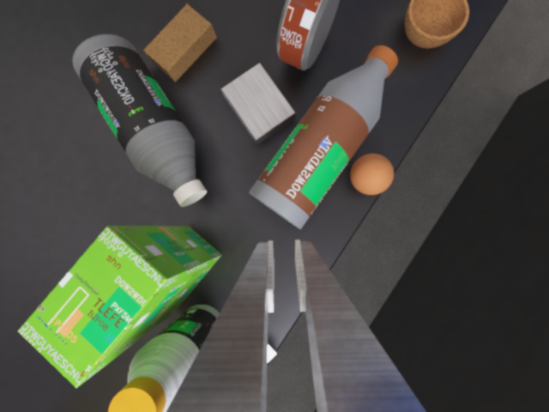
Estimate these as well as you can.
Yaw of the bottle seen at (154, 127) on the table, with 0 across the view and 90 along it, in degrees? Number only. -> 57
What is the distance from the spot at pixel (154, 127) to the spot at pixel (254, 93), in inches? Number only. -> 4.4
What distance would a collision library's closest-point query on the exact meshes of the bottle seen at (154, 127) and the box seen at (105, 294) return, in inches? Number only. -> 0.8
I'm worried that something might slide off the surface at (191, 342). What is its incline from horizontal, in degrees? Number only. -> 90
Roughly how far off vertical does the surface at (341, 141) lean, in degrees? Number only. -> 62
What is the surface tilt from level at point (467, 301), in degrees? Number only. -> 90
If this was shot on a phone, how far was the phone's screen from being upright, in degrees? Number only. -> 85
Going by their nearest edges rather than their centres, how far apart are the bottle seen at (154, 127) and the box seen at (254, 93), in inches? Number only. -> 2.2
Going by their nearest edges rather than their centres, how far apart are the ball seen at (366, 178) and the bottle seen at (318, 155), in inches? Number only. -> 0.3
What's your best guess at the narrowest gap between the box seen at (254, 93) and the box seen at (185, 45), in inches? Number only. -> 2.2
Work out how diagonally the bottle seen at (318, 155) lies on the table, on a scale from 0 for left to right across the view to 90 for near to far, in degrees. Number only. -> 54
